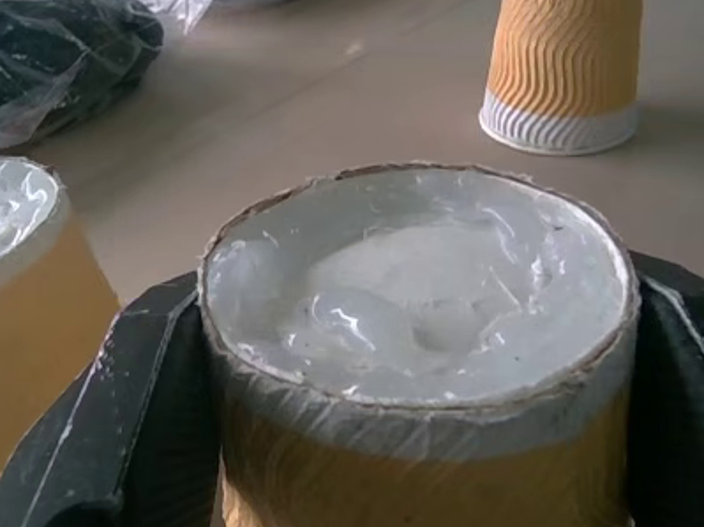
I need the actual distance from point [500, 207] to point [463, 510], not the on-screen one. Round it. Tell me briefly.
4cm

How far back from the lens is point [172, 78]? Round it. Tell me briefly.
Somewhere near 42cm.

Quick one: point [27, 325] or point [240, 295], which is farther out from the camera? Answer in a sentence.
Point [27, 325] is more distant.

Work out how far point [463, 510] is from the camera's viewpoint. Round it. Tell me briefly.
Looks like 7cm.

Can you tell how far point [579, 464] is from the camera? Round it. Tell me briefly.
7cm.

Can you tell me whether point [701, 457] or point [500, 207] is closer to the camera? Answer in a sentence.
That's point [701, 457].

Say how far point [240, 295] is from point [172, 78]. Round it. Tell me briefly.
About 36cm.

